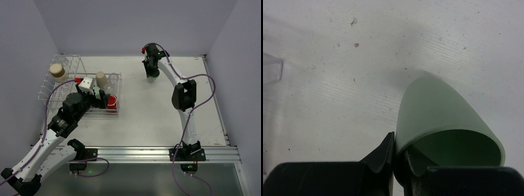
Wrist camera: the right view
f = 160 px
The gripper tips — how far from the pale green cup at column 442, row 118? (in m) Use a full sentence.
The gap between the jaw tips and the pale green cup at column 442, row 118 is about 0.052 m.
